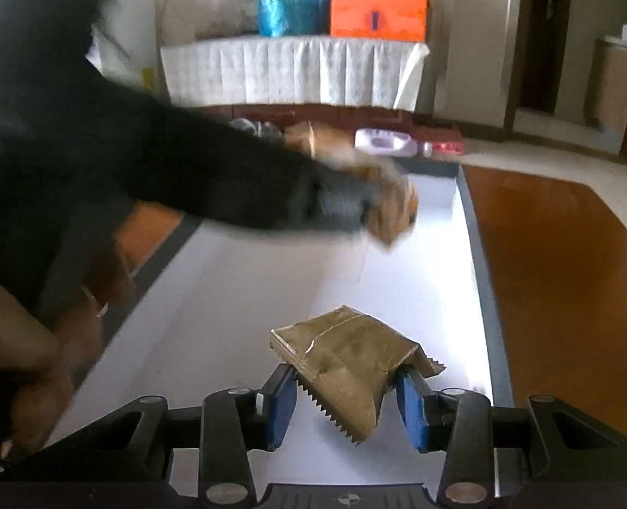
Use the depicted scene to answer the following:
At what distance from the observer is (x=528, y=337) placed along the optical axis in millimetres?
186

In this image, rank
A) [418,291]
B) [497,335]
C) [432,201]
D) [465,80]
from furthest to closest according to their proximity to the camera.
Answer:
1. [465,80]
2. [432,201]
3. [418,291]
4. [497,335]

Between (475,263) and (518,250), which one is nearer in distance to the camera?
(475,263)

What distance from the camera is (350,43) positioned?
144.1cm

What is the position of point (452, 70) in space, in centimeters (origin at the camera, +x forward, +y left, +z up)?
(171.8, -65.1, 90.1)

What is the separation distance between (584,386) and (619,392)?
0.021m

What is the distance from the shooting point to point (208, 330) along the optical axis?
19.3 centimetres

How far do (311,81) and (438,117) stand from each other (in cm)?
69.9

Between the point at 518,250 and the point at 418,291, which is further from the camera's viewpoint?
the point at 518,250

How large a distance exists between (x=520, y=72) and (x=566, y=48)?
1.246m

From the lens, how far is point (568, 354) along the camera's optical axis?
0.569 feet

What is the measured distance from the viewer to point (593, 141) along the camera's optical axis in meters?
1.990

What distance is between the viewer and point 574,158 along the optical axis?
171.2 cm

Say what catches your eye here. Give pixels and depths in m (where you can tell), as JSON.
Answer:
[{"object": "brown wooden table", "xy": [584, 285], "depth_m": 0.220}, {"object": "brown-gold snack packet", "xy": [348, 358]}]

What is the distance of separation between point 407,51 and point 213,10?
0.969 m

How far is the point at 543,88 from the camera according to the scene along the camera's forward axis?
8.246ft

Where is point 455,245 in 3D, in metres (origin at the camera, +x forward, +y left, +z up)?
(0.247, -0.091, 0.006)

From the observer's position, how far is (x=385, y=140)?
1.547 meters
